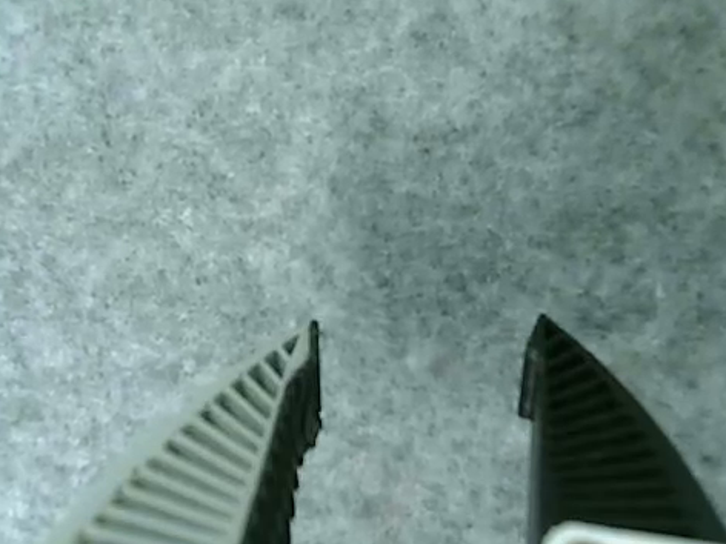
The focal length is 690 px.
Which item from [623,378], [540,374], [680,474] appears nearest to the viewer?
[680,474]

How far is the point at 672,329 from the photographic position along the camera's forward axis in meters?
0.13

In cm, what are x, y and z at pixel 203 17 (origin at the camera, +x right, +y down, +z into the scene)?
(-2.8, -4.5, 12.3)

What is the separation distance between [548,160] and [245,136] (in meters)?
0.06

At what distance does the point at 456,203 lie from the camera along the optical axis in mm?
126

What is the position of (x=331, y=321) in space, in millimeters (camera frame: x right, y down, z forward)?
(-6, 10, 134)

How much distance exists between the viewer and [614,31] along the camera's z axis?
11.8 centimetres

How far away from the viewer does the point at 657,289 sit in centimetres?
12.6

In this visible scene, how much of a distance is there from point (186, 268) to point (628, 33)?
0.09 meters

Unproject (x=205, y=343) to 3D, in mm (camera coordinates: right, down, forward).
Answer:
(-31, 14, 137)

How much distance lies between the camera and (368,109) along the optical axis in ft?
0.41

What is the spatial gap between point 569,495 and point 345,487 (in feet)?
0.21

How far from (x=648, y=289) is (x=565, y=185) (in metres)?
0.03

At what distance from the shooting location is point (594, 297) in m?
0.13

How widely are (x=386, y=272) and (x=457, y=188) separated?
0.02 metres

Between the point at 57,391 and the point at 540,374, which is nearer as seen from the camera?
the point at 540,374

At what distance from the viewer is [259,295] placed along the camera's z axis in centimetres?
13.4

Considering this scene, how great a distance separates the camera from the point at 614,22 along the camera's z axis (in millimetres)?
117

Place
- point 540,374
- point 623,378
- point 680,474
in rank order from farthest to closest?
point 623,378 > point 540,374 > point 680,474

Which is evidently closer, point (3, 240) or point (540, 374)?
point (540, 374)

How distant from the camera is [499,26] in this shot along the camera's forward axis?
119 mm

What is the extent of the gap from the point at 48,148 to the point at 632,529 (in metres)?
0.12
